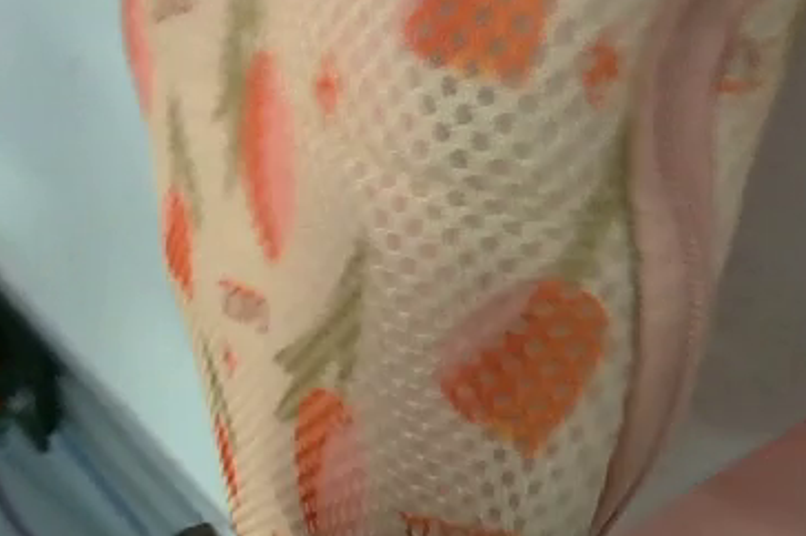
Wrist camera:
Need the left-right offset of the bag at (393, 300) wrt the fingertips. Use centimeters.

0.2 cm to the right

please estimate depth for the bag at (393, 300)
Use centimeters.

11.6 cm

